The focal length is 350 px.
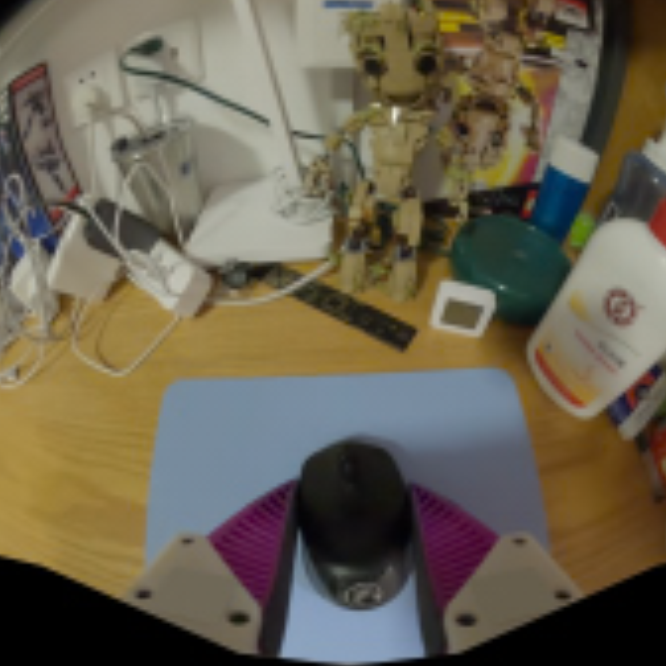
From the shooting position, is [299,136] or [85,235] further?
[299,136]

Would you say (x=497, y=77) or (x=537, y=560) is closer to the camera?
(x=537, y=560)

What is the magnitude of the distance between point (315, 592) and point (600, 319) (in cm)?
23.2

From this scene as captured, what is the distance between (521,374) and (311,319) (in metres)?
0.173

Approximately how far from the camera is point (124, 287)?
12.57 inches

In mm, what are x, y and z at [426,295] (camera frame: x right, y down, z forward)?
(80, -33, 290)

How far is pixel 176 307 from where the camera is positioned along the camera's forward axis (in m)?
0.260

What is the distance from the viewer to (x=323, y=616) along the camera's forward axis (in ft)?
0.489

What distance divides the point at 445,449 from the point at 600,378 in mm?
116

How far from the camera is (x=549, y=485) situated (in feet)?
0.605

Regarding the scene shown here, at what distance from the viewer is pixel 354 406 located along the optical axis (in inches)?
9.08

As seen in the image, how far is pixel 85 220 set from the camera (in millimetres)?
246

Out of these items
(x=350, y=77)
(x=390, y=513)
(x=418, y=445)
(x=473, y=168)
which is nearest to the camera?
(x=390, y=513)

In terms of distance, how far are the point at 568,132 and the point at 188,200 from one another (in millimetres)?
404

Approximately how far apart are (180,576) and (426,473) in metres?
0.167

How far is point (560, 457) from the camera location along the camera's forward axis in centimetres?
19.5

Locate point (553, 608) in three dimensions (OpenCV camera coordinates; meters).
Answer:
(0.050, 0.062, 0.046)

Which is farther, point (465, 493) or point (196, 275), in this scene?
point (196, 275)

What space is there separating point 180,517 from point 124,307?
0.702ft

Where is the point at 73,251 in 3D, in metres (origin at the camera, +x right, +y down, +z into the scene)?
(-0.248, -0.081, 0.252)

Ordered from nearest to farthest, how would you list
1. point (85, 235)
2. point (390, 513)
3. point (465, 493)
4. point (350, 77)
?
point (390, 513) → point (465, 493) → point (85, 235) → point (350, 77)

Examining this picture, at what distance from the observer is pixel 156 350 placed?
267mm

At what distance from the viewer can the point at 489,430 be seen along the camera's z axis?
0.699ft
